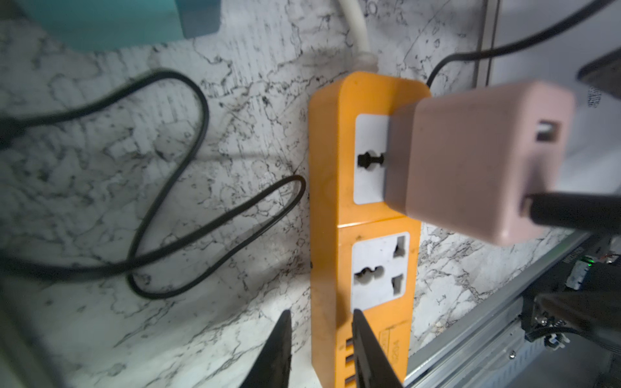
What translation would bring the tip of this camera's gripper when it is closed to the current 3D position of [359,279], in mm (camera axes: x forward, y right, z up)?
(2, 19, 16)

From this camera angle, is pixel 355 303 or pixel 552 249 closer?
pixel 355 303

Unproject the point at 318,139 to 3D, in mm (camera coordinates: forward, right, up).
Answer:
(92, 1, 23)

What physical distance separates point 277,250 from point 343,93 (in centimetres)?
7.3

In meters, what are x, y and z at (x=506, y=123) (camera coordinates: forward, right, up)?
(0.051, 0.045, 0.016)

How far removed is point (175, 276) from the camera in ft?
0.301

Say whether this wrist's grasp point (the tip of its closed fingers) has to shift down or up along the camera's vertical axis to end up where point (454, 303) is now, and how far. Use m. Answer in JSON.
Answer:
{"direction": "down", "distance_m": 0.034}

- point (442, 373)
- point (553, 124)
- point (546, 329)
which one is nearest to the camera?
point (553, 124)

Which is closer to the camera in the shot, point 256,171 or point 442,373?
point 256,171

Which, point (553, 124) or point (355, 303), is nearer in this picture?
point (553, 124)

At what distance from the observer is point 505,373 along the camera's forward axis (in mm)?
257

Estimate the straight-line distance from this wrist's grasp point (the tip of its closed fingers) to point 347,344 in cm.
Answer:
1.9

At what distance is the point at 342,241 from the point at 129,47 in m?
0.095

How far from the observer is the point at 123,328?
3.44 inches

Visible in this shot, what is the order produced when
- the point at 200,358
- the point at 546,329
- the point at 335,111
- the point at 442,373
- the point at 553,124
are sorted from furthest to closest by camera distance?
the point at 546,329, the point at 442,373, the point at 200,358, the point at 335,111, the point at 553,124

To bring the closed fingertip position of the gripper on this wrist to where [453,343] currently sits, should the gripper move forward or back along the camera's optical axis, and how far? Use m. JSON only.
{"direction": "forward", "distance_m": 0.100}

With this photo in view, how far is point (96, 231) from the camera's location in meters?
0.078

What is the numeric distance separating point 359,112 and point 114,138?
8.7 centimetres

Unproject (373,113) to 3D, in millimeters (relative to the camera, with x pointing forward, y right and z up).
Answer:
(82, 21, 30)

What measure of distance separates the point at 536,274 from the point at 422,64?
0.851 feet

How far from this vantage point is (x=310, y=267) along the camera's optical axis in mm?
115

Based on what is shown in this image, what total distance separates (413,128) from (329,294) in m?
0.072

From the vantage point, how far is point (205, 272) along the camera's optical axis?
9.4cm

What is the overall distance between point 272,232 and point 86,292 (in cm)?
7.1

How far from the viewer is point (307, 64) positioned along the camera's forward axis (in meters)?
0.098

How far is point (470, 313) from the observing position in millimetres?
201

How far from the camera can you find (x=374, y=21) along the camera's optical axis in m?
0.108
